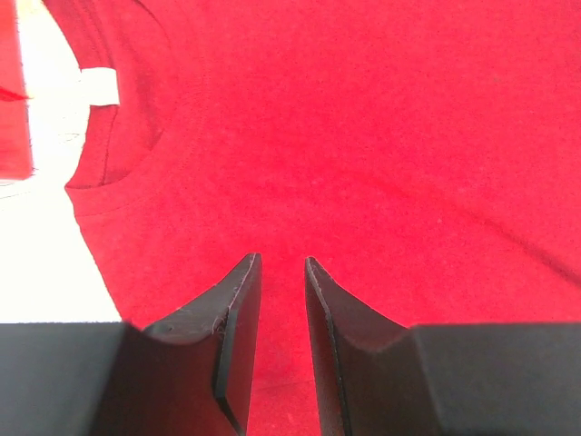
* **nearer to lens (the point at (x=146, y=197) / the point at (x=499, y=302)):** point at (x=499, y=302)
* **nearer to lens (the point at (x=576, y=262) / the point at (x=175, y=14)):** point at (x=576, y=262)
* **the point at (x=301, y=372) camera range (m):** 0.238
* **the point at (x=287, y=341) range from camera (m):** 0.239
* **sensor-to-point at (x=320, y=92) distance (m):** 0.232
